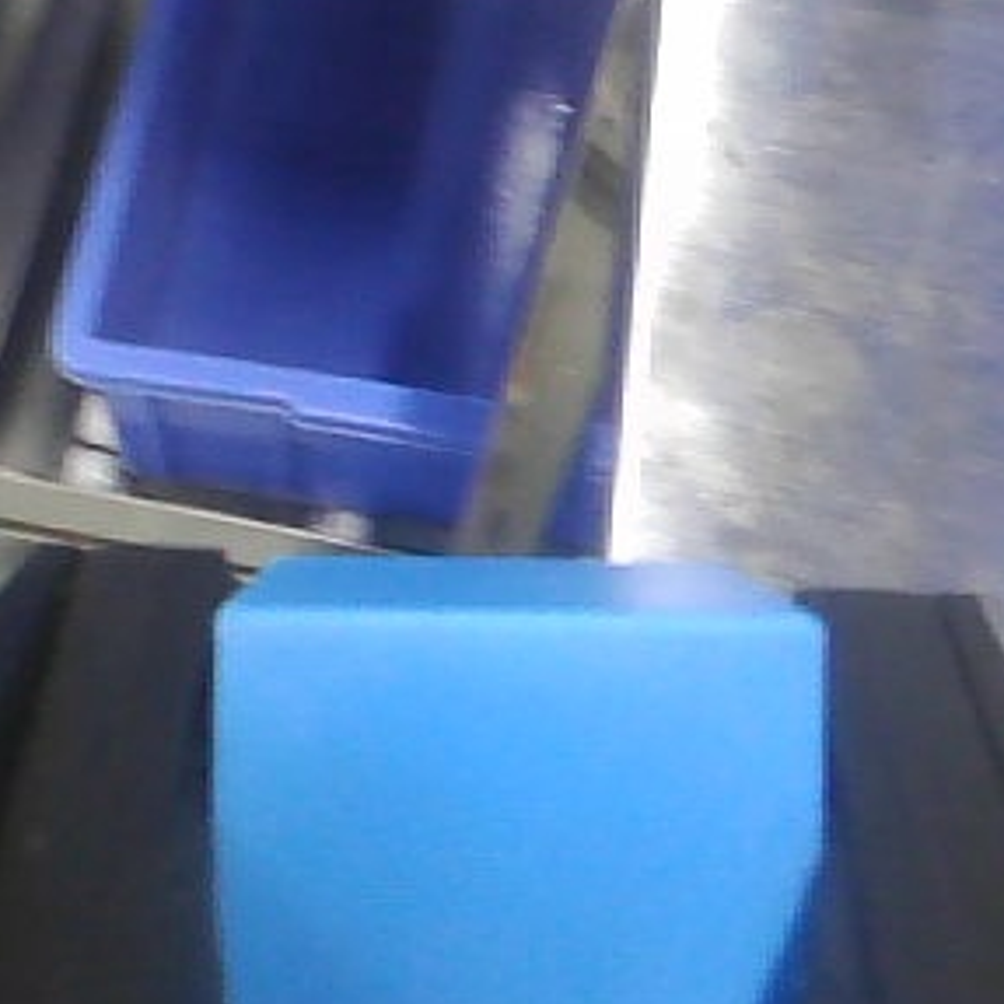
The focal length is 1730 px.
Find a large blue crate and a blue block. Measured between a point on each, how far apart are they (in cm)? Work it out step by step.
Large blue crate: at (316, 218), depth ≈ 102.7 cm
Blue block: at (519, 785), depth ≈ 9.4 cm
Offset across the image ≈ 13.0 cm
Depth offset = 102.7 - 9.4 = 93.3 cm
Straight-line distance = sqrt(offset across the image^2 + depth offset^2) = sqrt(13.0^2 + 93.3^2) = 94.2 cm
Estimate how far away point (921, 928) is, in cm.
8.4
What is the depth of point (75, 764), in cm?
9.2
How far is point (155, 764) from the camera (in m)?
0.092
